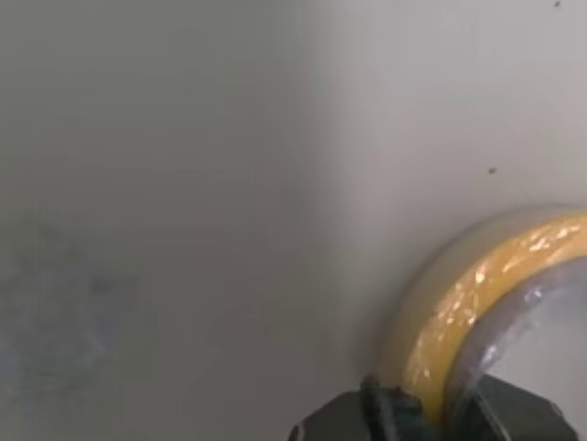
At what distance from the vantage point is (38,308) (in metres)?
0.103

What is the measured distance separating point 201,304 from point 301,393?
0.61 inches

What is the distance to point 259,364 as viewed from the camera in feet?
0.333

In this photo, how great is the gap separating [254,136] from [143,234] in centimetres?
1.7

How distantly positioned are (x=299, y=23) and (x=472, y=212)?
2.9 cm

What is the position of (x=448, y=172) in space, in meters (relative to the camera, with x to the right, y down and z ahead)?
(0.018, -0.005, 0.100)

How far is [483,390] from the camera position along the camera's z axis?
0.294ft

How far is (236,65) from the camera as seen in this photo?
102mm

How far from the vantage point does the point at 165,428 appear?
10.2cm

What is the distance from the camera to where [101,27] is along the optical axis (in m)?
0.102

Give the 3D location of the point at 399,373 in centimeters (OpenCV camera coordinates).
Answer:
(1.1, 1.7, 9.3)

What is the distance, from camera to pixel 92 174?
103mm

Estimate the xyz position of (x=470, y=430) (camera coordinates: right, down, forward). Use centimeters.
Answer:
(1.8, 2.1, 8.6)

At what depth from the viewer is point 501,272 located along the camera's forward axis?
3.55 inches

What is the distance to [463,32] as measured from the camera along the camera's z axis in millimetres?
101

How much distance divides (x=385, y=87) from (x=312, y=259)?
0.021 m
